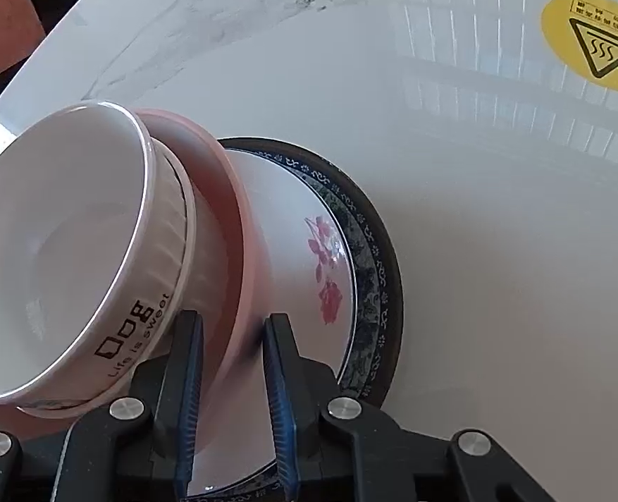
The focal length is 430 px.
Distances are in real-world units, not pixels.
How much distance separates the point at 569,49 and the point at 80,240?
0.989 ft

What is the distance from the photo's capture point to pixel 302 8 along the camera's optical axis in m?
0.305

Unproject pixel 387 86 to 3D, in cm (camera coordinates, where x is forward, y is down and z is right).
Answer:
(25.3, -10.0, 5.1)

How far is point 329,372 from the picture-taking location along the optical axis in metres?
0.099

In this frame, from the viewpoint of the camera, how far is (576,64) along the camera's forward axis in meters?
0.220

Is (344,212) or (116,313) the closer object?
(116,313)

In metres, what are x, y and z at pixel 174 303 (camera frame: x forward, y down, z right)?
(0.111, 0.014, -0.035)

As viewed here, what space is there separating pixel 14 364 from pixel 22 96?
414 mm

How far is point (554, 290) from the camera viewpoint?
0.600 ft

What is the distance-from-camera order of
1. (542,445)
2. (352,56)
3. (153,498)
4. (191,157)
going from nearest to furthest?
1. (153,498)
2. (191,157)
3. (542,445)
4. (352,56)

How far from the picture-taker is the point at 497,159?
0.215 meters

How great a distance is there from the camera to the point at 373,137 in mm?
242

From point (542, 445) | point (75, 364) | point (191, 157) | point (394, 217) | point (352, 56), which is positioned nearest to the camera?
point (75, 364)

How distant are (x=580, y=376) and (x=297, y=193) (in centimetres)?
15.9

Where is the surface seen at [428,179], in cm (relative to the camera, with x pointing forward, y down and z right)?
(22.3, -3.6, 6.4)

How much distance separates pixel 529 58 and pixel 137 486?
289 mm

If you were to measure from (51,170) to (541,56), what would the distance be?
0.282 metres

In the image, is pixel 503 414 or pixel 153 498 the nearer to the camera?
pixel 153 498

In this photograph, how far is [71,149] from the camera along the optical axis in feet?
0.479

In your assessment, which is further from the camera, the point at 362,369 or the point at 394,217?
the point at 394,217

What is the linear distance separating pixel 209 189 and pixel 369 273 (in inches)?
2.95

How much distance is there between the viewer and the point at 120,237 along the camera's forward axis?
0.496ft

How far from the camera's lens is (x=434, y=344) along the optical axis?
0.626 ft
